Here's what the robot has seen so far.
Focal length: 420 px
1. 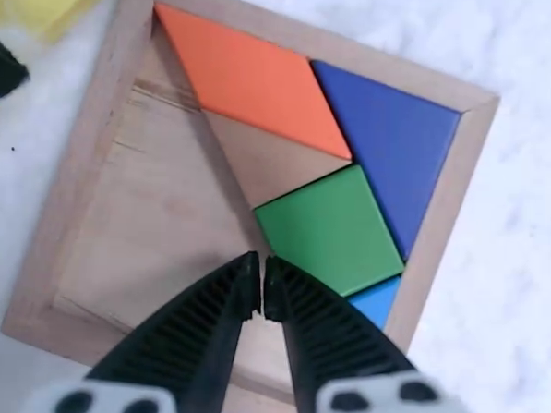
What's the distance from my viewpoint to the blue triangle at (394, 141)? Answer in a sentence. The camera sees the blue triangle at (394, 141) at a depth of 12.7 centimetres.
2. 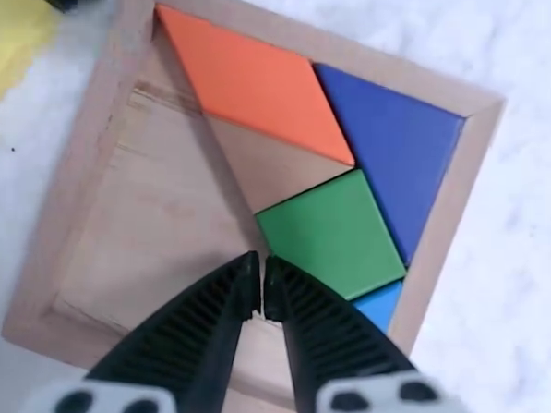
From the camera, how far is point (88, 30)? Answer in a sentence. From where the picture was taken, point (88, 30) is about 13.2 centimetres away.
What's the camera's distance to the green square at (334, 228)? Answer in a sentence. From the lens, the green square at (334, 228) is about 12.7 centimetres away.
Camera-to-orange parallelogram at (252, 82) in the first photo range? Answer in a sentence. In camera coordinates, the orange parallelogram at (252, 82) in the first photo has a depth of 12.7 centimetres.
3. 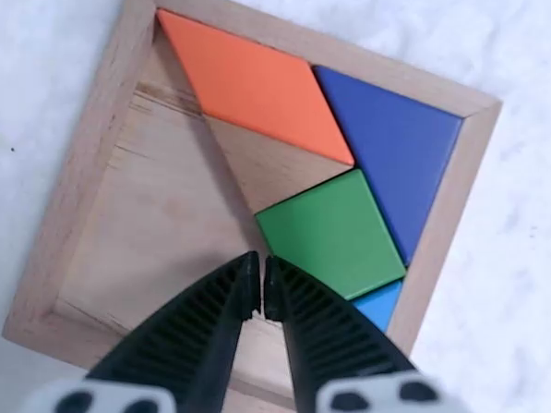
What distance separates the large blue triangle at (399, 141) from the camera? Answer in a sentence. As far as I can tell, the large blue triangle at (399, 141) is 12.7 centimetres from the camera.
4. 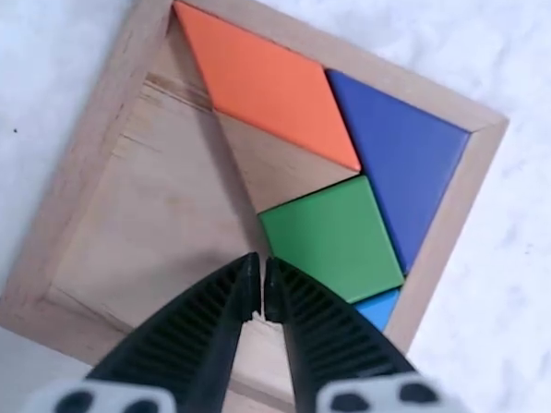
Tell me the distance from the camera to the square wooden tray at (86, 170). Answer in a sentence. Relative to the camera, the square wooden tray at (86, 170) sits at a depth of 12.9 centimetres.
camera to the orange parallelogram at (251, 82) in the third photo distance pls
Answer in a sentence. The depth of the orange parallelogram at (251, 82) in the third photo is 12.7 centimetres.
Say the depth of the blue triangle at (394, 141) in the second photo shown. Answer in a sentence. The blue triangle at (394, 141) in the second photo shown appears at a camera distance of 12.7 centimetres.
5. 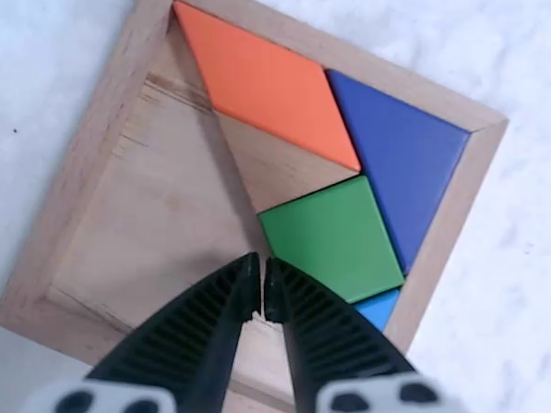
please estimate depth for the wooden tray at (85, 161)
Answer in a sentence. The estimated depth of the wooden tray at (85, 161) from the camera is 12.8 centimetres.
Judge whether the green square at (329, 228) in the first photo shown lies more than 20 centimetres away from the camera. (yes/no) No
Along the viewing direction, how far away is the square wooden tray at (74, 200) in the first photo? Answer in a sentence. The depth of the square wooden tray at (74, 200) in the first photo is 13.1 centimetres.
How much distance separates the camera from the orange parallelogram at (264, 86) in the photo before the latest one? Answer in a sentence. The camera is separated from the orange parallelogram at (264, 86) in the photo before the latest one by 12.6 centimetres.
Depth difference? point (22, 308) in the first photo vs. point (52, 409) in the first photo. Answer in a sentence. The extra depth of point (22, 308) in the first photo over point (52, 409) in the first photo is 6.1 centimetres.
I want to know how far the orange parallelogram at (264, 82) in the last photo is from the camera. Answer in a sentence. The distance from the camera to the orange parallelogram at (264, 82) in the last photo is 12.6 centimetres.
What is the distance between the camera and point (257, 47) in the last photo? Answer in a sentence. The range from the camera to point (257, 47) in the last photo is 12.6 centimetres.
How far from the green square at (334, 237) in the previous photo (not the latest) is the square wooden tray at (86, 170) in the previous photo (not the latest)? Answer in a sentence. The distance of the square wooden tray at (86, 170) in the previous photo (not the latest) from the green square at (334, 237) in the previous photo (not the latest) is about 7.9 centimetres.
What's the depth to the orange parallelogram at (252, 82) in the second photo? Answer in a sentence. The depth of the orange parallelogram at (252, 82) in the second photo is 12.6 centimetres.
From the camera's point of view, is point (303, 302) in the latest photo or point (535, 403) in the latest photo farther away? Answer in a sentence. Of point (535, 403) in the latest photo and point (303, 302) in the latest photo, the one sitting further away is point (535, 403) in the latest photo.
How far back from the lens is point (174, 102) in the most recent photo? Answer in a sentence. Seen from the camera, point (174, 102) in the most recent photo lies at a depth of 13.1 centimetres.
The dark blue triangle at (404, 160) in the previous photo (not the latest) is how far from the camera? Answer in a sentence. From where the picture was taken, the dark blue triangle at (404, 160) in the previous photo (not the latest) is about 12.9 centimetres away.
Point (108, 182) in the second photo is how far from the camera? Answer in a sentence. As far as I can tell, point (108, 182) in the second photo is 13.3 centimetres from the camera.
